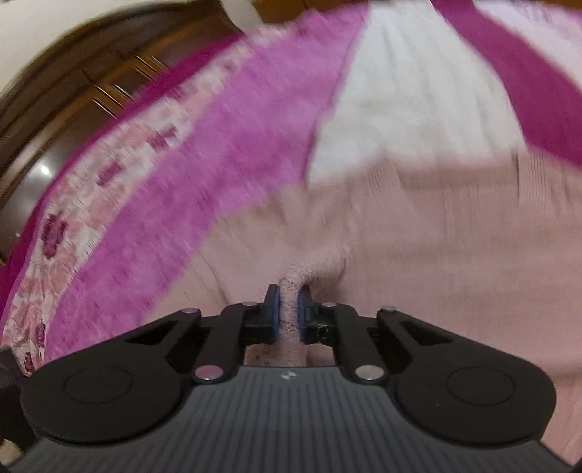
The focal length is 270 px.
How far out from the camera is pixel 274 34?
98.4cm

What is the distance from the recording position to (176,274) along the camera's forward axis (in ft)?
0.992

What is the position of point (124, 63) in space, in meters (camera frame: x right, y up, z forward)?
(-0.732, 0.721, 0.870)

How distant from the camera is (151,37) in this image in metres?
0.994

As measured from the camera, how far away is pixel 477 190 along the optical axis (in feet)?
0.709

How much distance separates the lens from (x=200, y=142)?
18.48 inches

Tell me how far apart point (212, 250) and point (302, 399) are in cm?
24.6

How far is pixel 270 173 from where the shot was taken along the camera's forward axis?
0.372 m

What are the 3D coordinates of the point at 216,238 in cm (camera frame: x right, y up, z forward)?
(-8.1, -1.3, 29.3)

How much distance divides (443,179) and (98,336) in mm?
475

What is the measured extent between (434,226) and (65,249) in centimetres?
67.3

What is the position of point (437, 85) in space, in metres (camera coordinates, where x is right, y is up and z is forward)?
(0.228, 0.220, 0.337)

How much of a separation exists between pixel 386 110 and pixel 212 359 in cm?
37.7

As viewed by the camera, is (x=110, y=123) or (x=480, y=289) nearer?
(x=480, y=289)

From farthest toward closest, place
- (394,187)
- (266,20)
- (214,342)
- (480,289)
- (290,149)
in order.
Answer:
(266,20)
(290,149)
(394,187)
(480,289)
(214,342)

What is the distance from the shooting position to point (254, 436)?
0.037 meters

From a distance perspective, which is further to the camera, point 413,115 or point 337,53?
point 337,53

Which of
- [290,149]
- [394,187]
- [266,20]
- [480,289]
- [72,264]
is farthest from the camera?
[266,20]

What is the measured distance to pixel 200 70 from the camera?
0.878 metres

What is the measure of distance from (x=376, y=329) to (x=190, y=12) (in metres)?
1.810

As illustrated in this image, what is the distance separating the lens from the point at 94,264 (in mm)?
407

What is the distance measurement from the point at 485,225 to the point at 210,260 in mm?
266

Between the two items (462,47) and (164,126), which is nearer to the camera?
(462,47)
